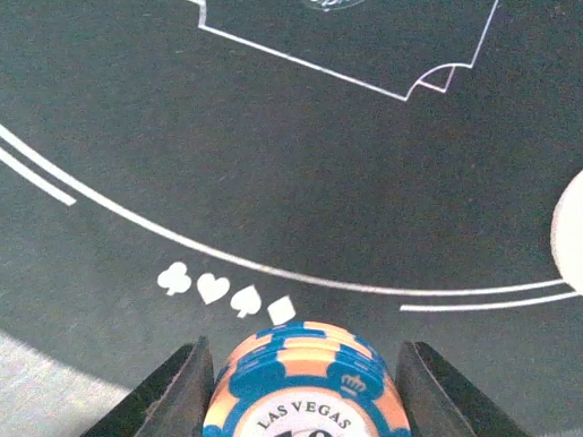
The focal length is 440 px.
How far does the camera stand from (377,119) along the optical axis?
0.121m

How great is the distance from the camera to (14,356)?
0.134 m

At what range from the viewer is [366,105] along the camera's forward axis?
120mm

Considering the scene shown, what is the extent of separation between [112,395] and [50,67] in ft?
0.321

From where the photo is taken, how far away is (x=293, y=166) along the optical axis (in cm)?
12.3

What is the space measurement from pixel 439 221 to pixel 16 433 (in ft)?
0.478

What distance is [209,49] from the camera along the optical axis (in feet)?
0.383

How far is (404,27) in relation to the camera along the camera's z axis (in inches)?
4.60

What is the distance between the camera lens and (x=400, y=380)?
9.4cm

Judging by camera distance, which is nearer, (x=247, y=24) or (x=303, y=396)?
(x=303, y=396)

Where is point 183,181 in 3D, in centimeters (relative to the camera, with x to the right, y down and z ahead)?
(-3.0, -1.0, 12.3)

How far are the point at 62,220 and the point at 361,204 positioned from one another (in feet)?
0.277

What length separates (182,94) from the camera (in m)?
0.119

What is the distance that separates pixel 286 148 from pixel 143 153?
0.040 meters

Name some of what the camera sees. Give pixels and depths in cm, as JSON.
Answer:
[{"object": "mat", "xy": [274, 164], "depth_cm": 12.3}]

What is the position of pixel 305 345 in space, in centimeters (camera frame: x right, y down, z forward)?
(0.2, 2.3, 8.0)

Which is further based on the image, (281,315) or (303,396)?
(281,315)

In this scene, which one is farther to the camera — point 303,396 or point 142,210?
point 142,210
